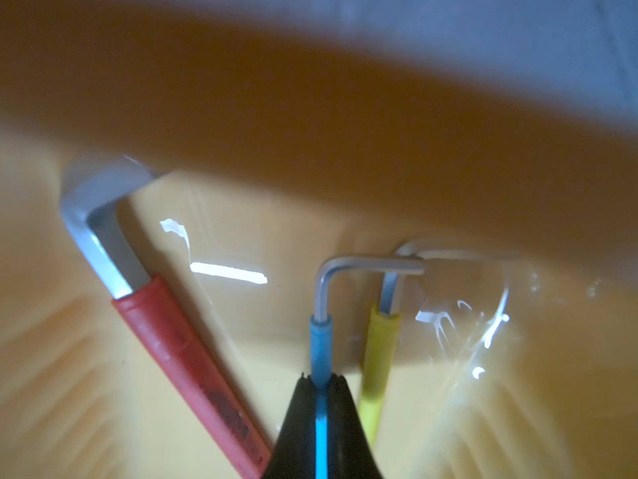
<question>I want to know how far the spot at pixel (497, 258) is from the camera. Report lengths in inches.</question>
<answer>The depth is 3.2 inches.</answer>
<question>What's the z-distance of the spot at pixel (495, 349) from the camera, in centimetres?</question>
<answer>Roughly 9.2 centimetres from the viewpoint.</answer>
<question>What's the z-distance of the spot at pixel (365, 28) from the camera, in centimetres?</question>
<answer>6.2 centimetres from the camera.</answer>
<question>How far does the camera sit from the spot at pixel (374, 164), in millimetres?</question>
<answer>I'd say 73 millimetres.</answer>
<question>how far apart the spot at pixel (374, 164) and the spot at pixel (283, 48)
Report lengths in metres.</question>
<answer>Somewhere around 0.034 metres.</answer>
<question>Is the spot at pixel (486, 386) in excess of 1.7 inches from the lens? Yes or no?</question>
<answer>Yes</answer>
